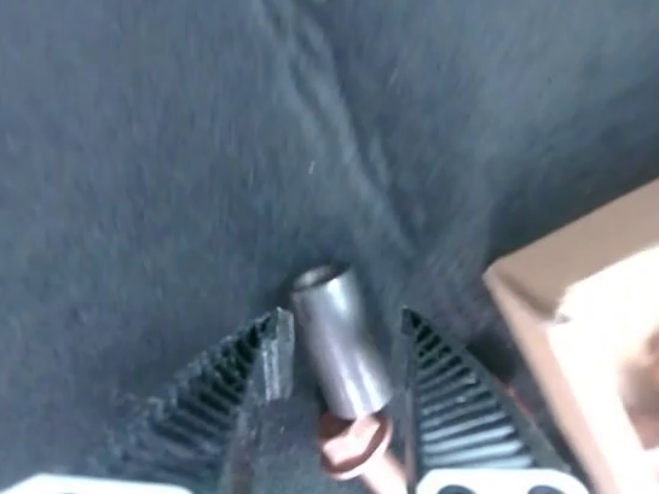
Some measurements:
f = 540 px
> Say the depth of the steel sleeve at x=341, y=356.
~13.1 cm
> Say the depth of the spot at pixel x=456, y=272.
~14.4 cm
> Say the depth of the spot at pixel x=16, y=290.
~13.7 cm
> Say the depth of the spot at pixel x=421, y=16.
~12.7 cm
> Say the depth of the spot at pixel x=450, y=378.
~10.3 cm
